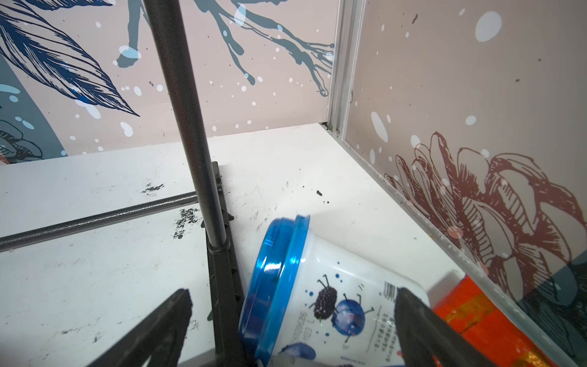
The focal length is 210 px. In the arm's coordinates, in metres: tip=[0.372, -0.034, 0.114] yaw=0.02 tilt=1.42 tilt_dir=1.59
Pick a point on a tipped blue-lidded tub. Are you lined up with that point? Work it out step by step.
Tipped blue-lidded tub: pixel (334, 286)
Going straight down, the gripper lands at: (292, 339)
Gap right in the image ≈ 0.025 m
Gap up in the image ≈ 0.020 m
Image right, in the arm's axes = (cos(yaw), sin(yaw)) = (cos(0.02), sin(0.02)) = (1.000, 0.020)
Image up, in the arm's axes = (-sin(yaw), cos(yaw)) = (-0.020, 1.000)
Move = gap right × image right + gap up × image up = 0.025 × (1.000, 0.020) + 0.020 × (-0.020, 1.000) = (0.025, 0.021) m
Target = tip + move = (0.372, -0.034) + (0.025, 0.021) = (0.397, -0.013) m
Length of the move = √(0.025² + 0.021²) = 0.033 m
Lined up (within 0.02 m)? 0.033 ≥ 0.02, so no
